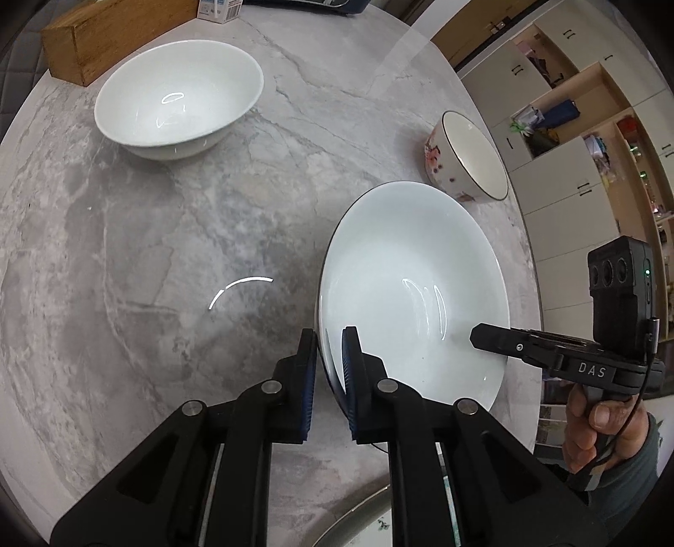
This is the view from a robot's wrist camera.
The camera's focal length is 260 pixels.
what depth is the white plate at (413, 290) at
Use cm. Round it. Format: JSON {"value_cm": 17}
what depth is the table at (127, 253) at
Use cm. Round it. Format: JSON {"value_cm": 14}
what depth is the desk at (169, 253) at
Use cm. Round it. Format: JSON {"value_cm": 15}
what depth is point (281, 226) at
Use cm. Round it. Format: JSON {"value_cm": 18}
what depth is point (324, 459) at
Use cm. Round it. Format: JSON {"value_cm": 16}
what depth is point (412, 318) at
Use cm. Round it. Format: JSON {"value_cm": 17}
